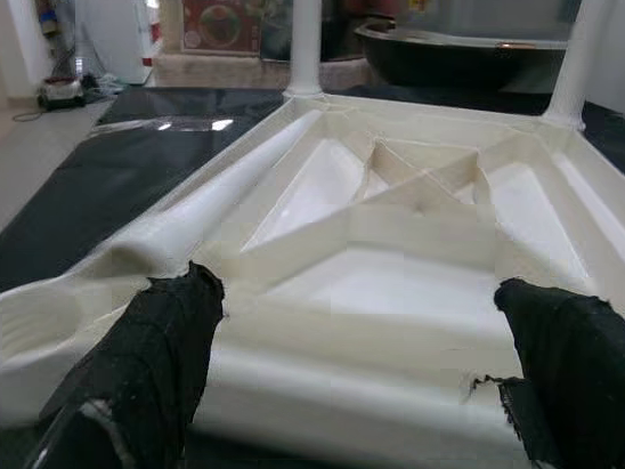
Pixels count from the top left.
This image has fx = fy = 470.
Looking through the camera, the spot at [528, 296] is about 9.3 centimeters away.
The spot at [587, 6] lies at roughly 48.3 centimeters from the camera.
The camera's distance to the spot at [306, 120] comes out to 48.6 centimeters.
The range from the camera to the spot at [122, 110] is 63.7 centimeters.
